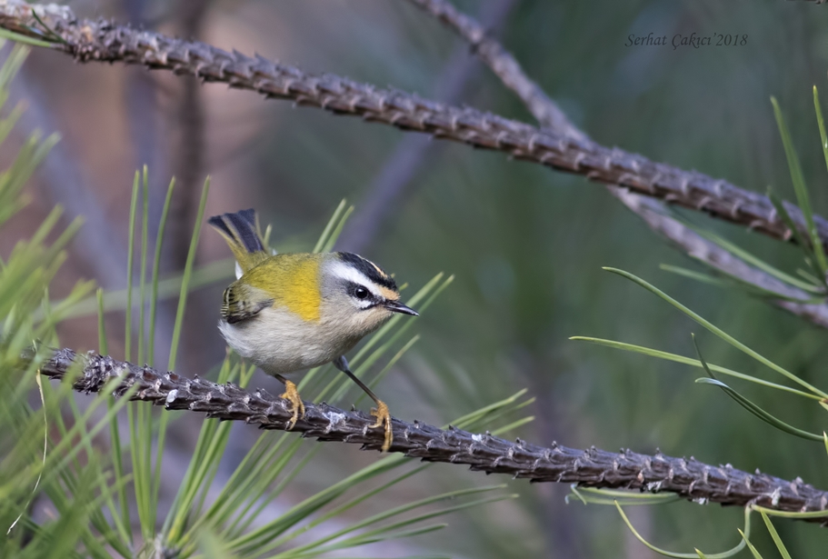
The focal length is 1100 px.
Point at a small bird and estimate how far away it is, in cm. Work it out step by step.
Location: (303, 309)
Edges: (208, 222), (390, 414)
Apparent size = √((390 - 208)² + (414 - 222)²) = 265 px
Physical size ≈ 7.2 cm
Distance = focal length × physical size / apparent size = 1100 × 7.2 / 265 = 29.9 cm
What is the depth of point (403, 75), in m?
0.373
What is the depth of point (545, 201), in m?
0.323
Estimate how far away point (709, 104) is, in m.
0.311
